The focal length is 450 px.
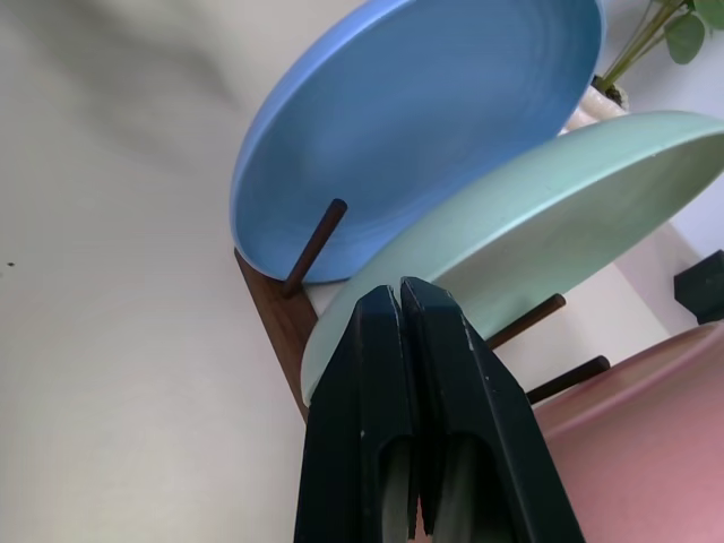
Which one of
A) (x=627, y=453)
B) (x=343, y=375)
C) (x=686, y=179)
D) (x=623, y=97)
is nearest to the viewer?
(x=343, y=375)

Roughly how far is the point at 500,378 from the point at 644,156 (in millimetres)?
77

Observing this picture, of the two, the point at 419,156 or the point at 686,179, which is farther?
the point at 419,156

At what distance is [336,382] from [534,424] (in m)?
0.029

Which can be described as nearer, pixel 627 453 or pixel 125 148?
pixel 627 453

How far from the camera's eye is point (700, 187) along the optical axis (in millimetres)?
178

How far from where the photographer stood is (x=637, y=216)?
19.7cm

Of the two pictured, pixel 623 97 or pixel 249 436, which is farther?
pixel 623 97

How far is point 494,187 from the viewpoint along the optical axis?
0.372 feet

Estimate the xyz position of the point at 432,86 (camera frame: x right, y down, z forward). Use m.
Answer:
(0.035, -0.085, 0.203)

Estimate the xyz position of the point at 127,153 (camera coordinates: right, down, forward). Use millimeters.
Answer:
(-143, -74, 277)

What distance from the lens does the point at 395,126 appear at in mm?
213

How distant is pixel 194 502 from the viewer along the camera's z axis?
0.199m

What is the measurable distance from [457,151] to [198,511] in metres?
0.223

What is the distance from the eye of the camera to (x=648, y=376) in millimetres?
126

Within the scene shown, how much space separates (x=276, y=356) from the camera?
10.05 inches

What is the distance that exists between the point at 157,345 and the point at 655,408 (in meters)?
0.214

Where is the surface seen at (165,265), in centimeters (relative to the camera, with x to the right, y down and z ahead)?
(-10.9, -0.4, 25.6)

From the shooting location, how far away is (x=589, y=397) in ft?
0.456

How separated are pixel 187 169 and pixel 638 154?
26.0cm

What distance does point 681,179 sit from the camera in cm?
17.3

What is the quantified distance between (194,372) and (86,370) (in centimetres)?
4.9

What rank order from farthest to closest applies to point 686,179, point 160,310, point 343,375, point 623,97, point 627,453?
1. point 623,97
2. point 160,310
3. point 686,179
4. point 627,453
5. point 343,375
